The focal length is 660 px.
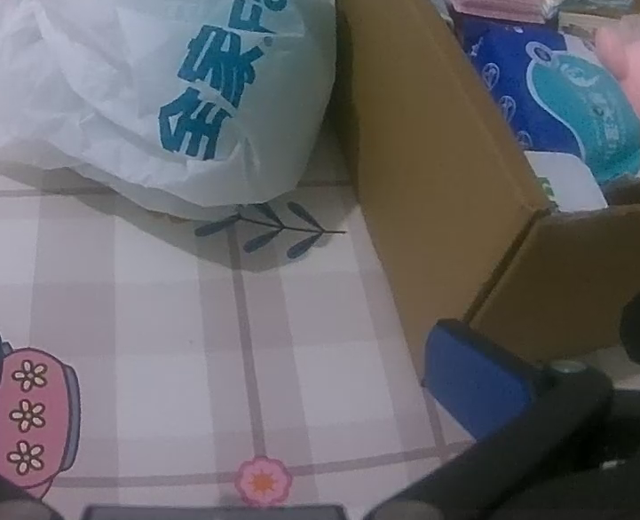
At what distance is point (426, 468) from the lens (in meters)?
0.28

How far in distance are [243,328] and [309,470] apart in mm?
71

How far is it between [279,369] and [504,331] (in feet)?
0.32

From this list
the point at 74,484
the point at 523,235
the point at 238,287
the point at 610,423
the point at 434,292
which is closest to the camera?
the point at 610,423

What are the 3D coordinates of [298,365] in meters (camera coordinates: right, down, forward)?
(-0.009, 0.046, 0.291)

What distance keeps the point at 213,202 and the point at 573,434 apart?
0.21 m

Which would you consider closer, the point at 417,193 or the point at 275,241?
the point at 417,193

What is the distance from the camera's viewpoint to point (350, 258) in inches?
12.80

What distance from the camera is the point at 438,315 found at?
10.52 inches

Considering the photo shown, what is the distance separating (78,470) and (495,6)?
391 mm

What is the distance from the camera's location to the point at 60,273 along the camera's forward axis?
29.4 cm

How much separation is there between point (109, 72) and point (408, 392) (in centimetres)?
18.9

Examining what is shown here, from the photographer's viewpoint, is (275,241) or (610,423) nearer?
(610,423)

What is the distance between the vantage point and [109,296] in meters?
0.29

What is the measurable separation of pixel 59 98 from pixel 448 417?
0.22m

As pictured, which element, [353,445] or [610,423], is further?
[353,445]

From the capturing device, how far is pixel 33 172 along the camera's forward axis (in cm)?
32.3

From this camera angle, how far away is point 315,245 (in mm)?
326

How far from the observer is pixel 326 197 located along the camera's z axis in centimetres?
34.1

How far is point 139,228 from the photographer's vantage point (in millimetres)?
317

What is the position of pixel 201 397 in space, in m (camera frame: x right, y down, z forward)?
(-0.049, 0.059, 0.272)

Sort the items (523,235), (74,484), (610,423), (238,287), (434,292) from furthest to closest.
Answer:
(238,287) > (434,292) > (74,484) > (523,235) > (610,423)

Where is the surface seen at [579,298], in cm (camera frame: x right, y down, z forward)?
(10.2, 1.7, 24.8)
